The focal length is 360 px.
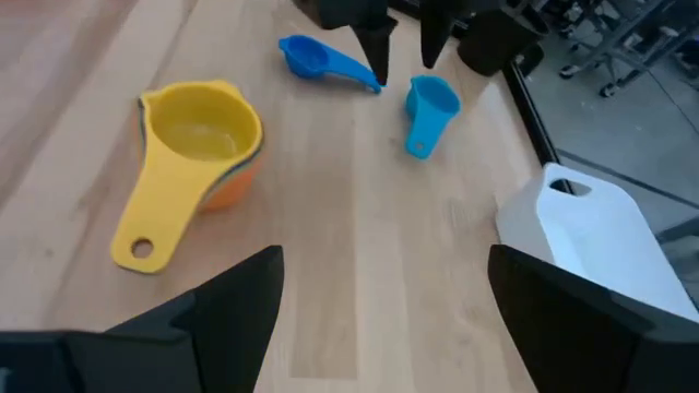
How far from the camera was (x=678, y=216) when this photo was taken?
105.70 inches

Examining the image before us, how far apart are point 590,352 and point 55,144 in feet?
1.030

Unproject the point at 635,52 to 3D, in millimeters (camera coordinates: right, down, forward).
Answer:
(2685, -1381, 3296)

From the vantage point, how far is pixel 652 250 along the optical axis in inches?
13.96

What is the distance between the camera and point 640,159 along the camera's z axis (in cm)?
295.2

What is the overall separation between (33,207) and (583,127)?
3425mm

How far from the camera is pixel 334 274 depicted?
0.279 m

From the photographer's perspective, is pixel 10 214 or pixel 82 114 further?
pixel 82 114

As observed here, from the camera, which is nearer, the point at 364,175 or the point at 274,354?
the point at 274,354

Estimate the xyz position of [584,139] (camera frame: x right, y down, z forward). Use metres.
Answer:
(1.846, -0.471, 2.759)

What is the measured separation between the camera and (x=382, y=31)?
0.861 ft

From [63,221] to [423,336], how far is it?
0.870 ft

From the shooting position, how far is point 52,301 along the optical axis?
196mm

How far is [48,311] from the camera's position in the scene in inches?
7.59

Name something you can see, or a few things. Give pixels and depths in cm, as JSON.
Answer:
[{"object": "blue cup", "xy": [311, 55], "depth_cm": 38.9}]

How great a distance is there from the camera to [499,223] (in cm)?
38.7

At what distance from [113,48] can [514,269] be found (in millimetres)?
363

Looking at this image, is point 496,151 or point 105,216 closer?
point 105,216
